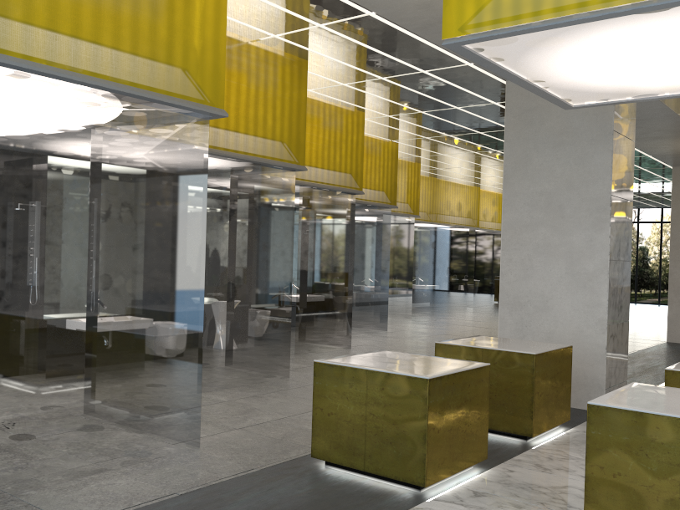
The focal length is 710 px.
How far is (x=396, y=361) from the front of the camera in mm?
8179

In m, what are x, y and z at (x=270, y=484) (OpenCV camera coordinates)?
(-0.69, 2.27, 7.12)

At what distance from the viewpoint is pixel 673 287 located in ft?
81.9

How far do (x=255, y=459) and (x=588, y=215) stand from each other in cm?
720

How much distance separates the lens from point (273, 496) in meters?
6.78

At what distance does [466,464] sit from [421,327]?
17.5 meters

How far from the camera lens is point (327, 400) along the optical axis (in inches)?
306

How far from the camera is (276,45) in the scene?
491 inches

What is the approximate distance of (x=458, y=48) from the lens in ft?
22.0

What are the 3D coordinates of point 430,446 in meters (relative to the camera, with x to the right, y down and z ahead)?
(0.82, 1.84, 7.29)

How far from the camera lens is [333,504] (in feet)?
22.1

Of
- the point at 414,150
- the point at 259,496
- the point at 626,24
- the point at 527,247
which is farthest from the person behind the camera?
the point at 414,150

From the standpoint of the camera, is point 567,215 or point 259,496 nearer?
point 259,496

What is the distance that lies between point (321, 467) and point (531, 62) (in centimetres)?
456

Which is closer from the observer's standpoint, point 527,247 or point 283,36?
point 283,36

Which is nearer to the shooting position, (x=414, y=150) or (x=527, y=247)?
(x=527, y=247)

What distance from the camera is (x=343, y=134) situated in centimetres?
1766

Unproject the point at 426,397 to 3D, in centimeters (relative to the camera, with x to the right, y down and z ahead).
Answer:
(78, 136, 723)

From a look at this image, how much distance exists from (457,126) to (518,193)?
7957 millimetres

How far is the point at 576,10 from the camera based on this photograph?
19.8 ft

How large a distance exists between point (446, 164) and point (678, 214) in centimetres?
750

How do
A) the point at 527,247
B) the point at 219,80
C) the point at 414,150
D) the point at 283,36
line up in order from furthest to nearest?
the point at 414,150 > the point at 527,247 > the point at 283,36 > the point at 219,80

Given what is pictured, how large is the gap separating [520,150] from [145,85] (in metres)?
7.69
